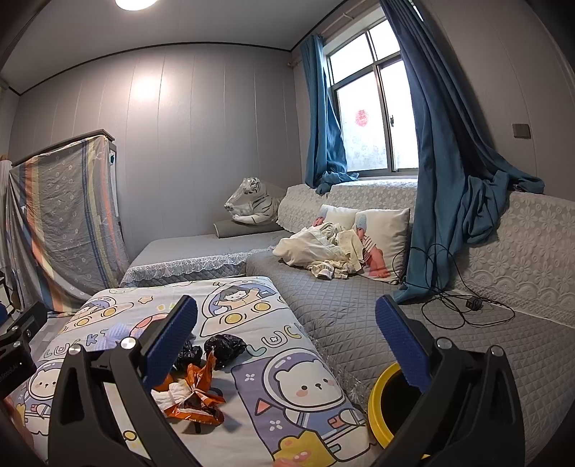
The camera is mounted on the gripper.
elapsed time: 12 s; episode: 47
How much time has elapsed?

12 s

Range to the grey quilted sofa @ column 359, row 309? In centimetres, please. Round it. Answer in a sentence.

The grey quilted sofa @ column 359, row 309 lies at roughly 76 centimetres from the camera.

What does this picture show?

A room with a cartoon-print cover with small items on it, a grey quilted seating area, blue curtains by a window, and dark gripper parts in the foreground.

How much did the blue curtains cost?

Can't tell from the photo.

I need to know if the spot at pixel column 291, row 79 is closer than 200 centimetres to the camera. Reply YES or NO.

NO.

